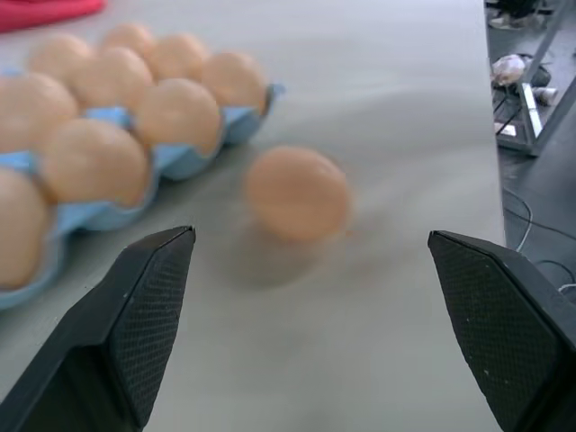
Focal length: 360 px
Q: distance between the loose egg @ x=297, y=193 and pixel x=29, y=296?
Straight-line distance, the loose egg @ x=297, y=193 to pixel x=29, y=296: 104 mm.

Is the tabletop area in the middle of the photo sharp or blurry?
It is blurry and out of focus.

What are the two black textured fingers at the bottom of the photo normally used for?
They are used to grip and pick up objects.

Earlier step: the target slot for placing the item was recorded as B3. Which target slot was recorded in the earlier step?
Slot B3

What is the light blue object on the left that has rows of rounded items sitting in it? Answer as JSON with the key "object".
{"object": "egg carton"}

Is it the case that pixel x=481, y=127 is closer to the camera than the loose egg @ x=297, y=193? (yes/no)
No.

